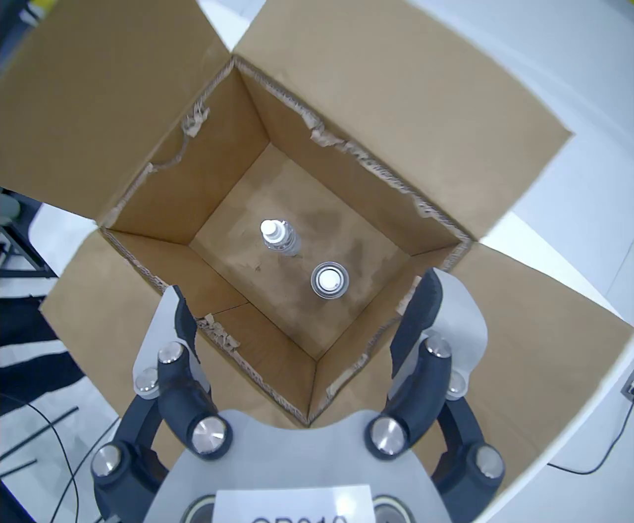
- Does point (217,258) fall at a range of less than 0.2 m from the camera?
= no
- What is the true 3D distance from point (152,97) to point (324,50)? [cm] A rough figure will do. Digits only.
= 17
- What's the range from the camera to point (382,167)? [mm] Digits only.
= 224
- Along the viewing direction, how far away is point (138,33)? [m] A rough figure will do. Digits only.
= 0.17
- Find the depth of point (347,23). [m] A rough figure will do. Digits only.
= 0.21
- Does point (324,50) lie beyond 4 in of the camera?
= yes
